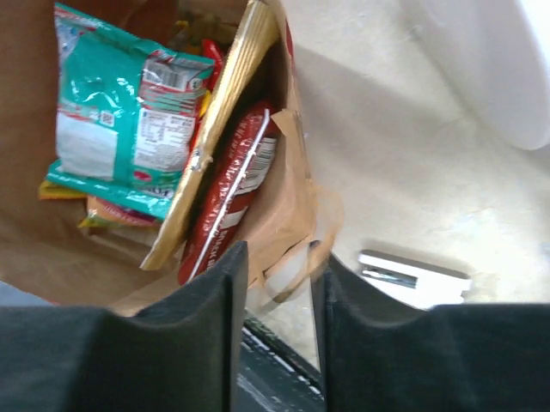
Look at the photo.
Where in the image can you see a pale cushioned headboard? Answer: no pale cushioned headboard in this image
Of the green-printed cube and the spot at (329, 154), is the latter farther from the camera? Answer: no green-printed cube visible
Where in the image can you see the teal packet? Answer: (120, 120)
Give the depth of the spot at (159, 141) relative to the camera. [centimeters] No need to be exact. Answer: 32 centimeters
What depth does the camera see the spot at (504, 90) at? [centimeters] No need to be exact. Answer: 18 centimeters
